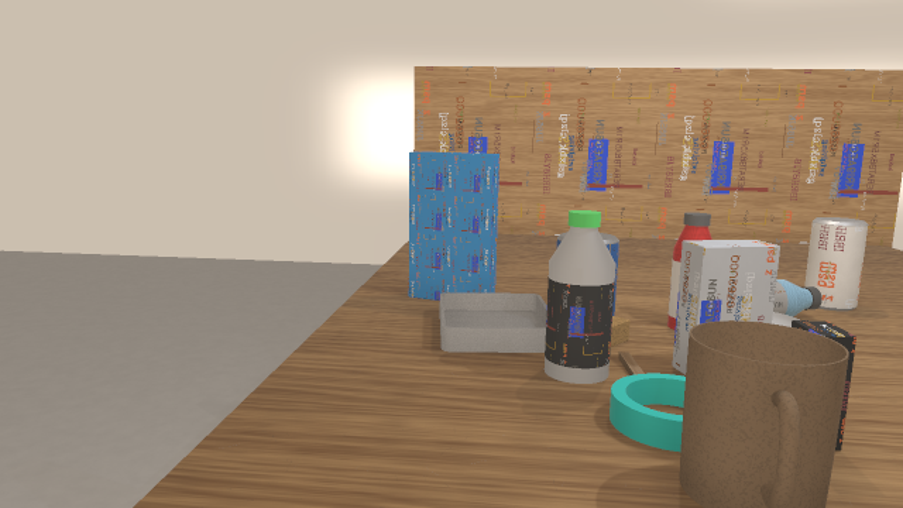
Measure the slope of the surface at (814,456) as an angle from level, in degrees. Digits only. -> 89
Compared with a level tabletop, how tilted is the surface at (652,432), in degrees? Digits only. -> 90
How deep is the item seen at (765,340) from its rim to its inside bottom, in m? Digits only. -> 0.100
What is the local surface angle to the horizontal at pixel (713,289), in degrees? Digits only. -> 90
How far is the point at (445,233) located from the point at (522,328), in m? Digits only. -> 0.235
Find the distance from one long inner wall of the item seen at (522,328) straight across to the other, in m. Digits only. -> 0.121
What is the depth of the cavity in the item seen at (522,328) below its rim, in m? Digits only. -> 0.022
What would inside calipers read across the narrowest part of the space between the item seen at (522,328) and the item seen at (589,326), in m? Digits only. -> 0.027
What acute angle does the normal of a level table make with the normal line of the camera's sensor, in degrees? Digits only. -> 80
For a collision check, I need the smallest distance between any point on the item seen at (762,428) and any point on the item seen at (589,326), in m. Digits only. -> 0.149
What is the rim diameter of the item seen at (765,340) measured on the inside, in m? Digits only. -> 0.088
